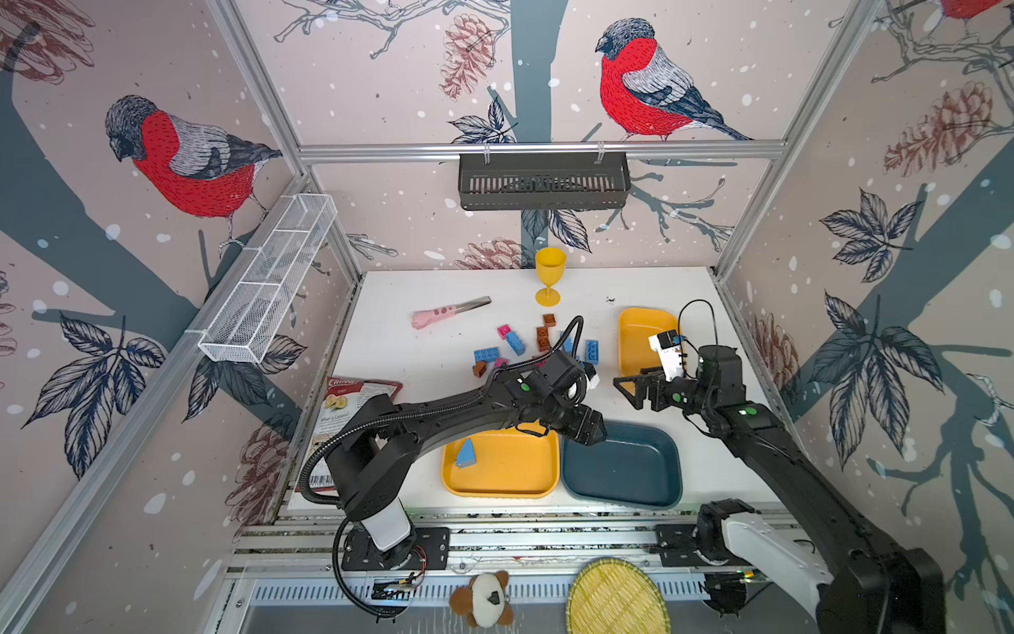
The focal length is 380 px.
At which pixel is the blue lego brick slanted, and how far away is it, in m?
(466, 457), 0.844 m
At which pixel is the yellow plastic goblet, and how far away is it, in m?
(548, 297), 1.181 m
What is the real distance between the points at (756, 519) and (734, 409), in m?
0.19
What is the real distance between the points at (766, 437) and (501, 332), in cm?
66.8
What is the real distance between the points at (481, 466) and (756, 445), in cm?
54.4
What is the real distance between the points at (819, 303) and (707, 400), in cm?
44.0
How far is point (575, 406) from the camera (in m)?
0.73
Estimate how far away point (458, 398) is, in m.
0.54
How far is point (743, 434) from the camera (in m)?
0.56
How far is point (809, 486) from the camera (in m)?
0.48
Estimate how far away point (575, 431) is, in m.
0.70
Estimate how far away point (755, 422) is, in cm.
57.4
